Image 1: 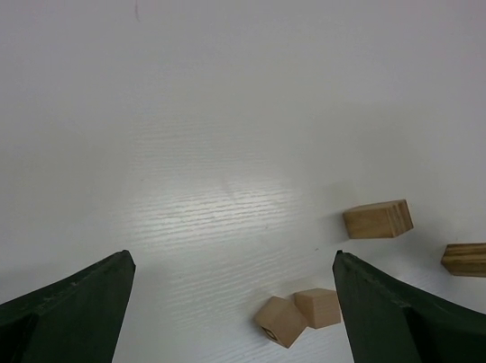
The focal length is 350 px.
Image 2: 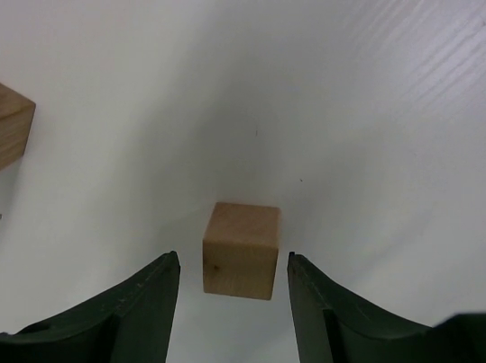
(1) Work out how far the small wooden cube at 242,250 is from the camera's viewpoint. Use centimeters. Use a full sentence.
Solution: The distance between the lens and the small wooden cube at 242,250 is 13.8 cm.
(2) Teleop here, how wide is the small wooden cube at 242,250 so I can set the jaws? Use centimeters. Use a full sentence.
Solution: The span of the small wooden cube at 242,250 from edge to edge is 3.0 cm.
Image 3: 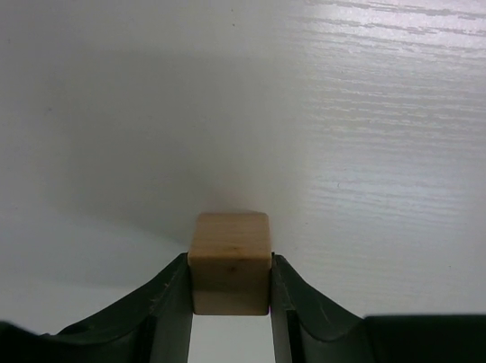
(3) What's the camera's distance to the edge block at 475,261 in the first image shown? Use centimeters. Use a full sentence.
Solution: Along the camera's viewing axis, the edge block at 475,261 in the first image shown is 40.1 cm out.
